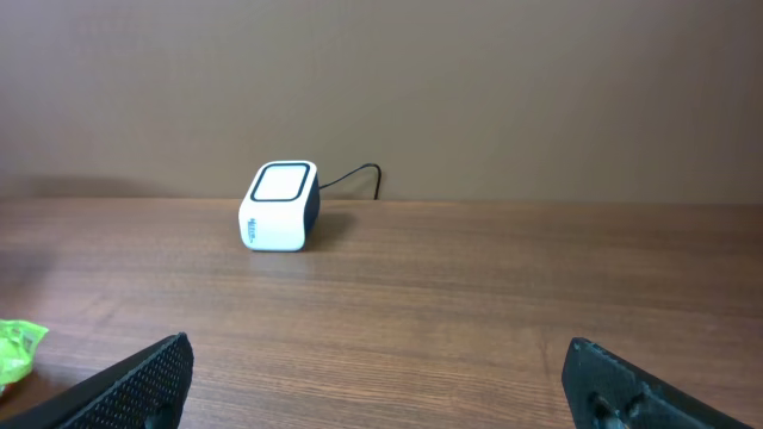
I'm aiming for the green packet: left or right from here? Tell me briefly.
Should be left.
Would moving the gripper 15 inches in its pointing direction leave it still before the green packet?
Nope.
